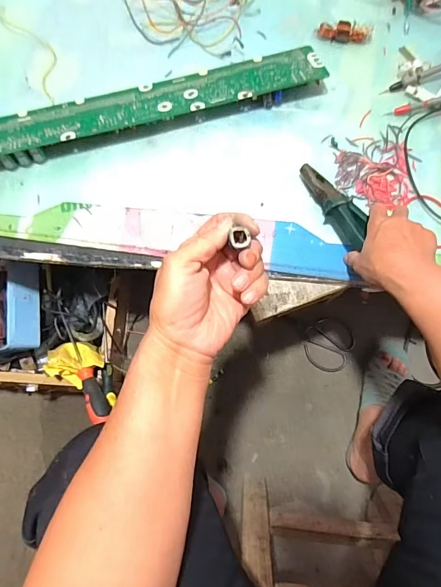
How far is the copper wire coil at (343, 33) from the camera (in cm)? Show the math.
Edges: (316, 30), (371, 35)
Physical size ~ 8.2 cm
Size in pixels = sqrt((371 - 316)**2 + (35 - 30)**2) = 55 px
Focal length ~ 380 px
Depth = focal length * physical size / size in pixels = 380 * 8.2 / 55 = 56.7 cm
